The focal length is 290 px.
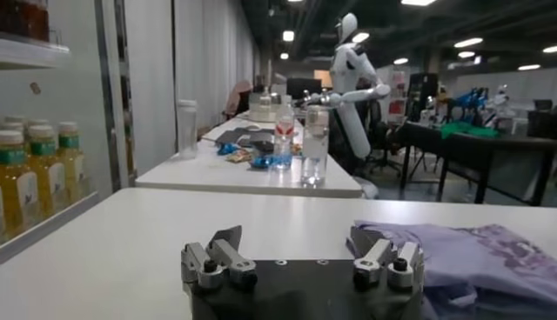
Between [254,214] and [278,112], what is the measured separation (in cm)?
42.5

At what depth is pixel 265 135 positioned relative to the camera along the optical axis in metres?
1.522

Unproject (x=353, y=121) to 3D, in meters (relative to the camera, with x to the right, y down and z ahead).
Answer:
(0.590, -0.340, 2.260)

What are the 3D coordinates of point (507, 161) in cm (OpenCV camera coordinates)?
(178.8, -2.5, 222.0)

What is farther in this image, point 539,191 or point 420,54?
point 420,54

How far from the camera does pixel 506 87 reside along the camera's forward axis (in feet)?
19.667

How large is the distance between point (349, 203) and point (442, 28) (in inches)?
277.81

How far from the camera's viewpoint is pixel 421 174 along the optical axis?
3840mm

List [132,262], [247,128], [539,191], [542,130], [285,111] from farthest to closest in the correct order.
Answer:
[542,130] → [539,191] → [247,128] → [285,111] → [132,262]

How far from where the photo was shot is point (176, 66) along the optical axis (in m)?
2.973

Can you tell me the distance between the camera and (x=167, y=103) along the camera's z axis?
110.48 inches

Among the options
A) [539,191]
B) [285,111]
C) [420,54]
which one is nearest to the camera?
[285,111]

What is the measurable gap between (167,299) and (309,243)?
0.733ft

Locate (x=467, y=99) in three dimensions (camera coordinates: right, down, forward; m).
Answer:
(3.782, -1.300, 5.696)

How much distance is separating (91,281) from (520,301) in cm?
48.9

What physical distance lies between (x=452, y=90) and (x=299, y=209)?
278.45 inches

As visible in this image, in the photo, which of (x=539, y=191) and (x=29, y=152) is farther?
(x=539, y=191)

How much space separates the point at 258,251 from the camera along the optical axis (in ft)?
1.415

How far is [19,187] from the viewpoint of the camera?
1.749ft

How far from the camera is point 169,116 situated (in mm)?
2875

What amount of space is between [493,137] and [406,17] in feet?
17.168

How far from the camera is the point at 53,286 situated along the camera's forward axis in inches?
13.27

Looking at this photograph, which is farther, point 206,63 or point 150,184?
point 206,63
